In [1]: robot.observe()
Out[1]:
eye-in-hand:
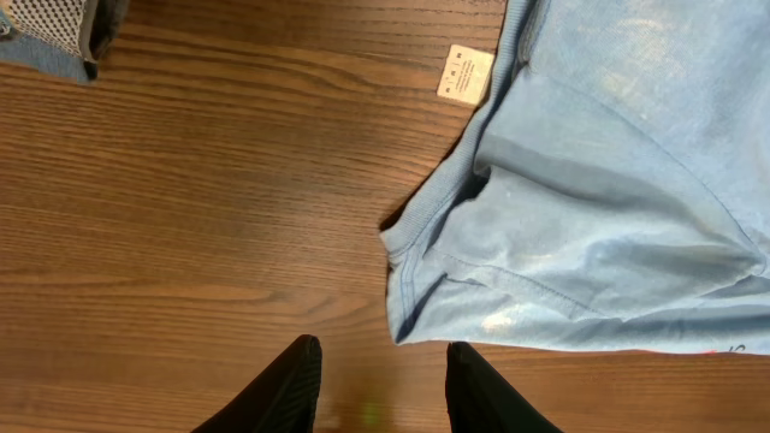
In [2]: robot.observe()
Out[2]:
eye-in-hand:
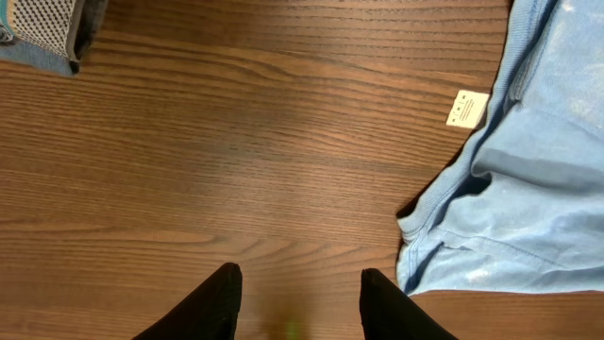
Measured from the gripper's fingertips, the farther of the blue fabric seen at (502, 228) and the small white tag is the blue fabric.
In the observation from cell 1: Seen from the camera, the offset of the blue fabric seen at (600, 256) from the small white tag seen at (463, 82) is 11 centimeters right, 10 centimeters down and 6 centimeters forward.
